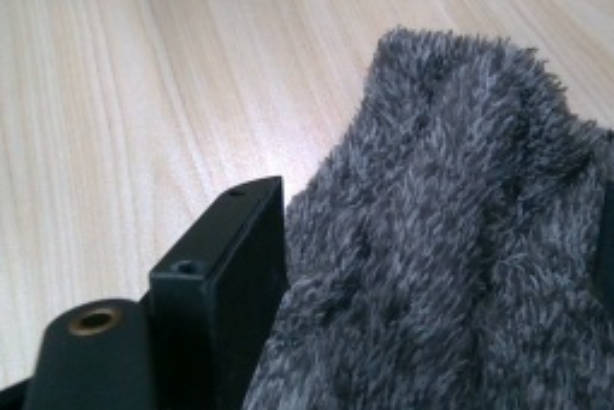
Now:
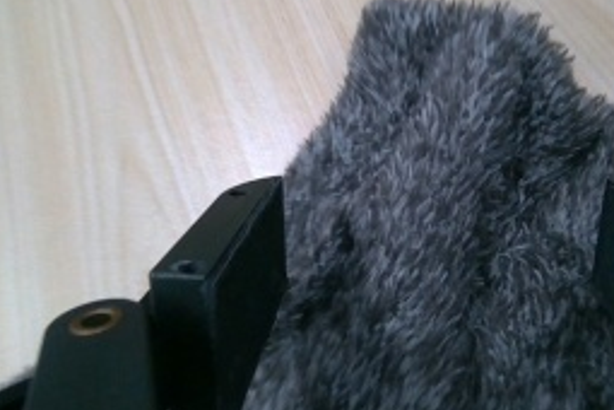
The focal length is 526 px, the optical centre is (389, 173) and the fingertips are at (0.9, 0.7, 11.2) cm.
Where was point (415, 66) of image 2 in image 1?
[425, 93]
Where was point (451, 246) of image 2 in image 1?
[457, 253]
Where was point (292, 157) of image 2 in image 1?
[313, 173]
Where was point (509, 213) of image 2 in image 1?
[508, 225]
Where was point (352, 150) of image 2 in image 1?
[368, 167]
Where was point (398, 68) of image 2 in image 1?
[410, 95]
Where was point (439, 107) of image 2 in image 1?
[447, 130]
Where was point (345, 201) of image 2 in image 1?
[363, 213]
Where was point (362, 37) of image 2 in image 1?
[378, 66]
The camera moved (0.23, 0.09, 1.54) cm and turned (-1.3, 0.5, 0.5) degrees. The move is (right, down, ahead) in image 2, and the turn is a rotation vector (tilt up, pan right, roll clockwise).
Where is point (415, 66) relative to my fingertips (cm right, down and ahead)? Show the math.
Match in image 1: (425, 93)
Lens distortion: small
Corrected for the turn = (425, 93) rotated by (1.3, -0.5, -0.5) degrees = (420, 81)
Disparity in y = 81 - 66 = 15 px
Pixels from centre = 81 - 173 = -92 px
Depth = (focal length × move down - pixels from centre × move ahead) / disparity = (526 × 0.09 - (-92) × 1.54) / 15 = (47.34 - (-141.68)) / 15 = 189.02 / 15 = 12.6 cm
Right of the camera = (x - centre x) × depth / focal length = (415 - 389) × 12.6 / 526 = 0.6 cm
Down from the camera = (y - centre y) × depth / focal length = (66 - 173) × 12.6 / 526 = -2.6 cm
Offset = (right, down, depth) - fingertips = (0.6, -2.6, 12.6) - (0.9, 0.7, 11.2) = (-0.3, -3.3, 1.4) cm
If I closed now, would that point be between the fingertips? no
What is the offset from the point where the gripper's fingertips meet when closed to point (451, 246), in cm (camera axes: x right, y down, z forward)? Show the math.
Match in image 1: (457, 253)
Lens distortion: small
Corrected for the turn = (457, 253) rotated by (1.3, -0.5, -0.5) degrees = (453, 240)
Disparity in y = 240 - 246 = -6 px, too small to triangulate
Depth by eye ≈ 10.5 cm
Right of the camera = (x - centre x) × depth / focal length = (451 - 389) × 10.5 / 526 = 1.2 cm
Down from the camera = (y - centre y) × depth / focal length = (246 - 173) × 10.5 / 526 = 1.5 cm
Offset = (right, down, depth) - fingertips = (1.2, 1.5, 10.5) - (0.9, 0.7, 11.2) = (0.3, 0.8, -0.7) cm
If I closed now, would that point be between the fingertips? yes
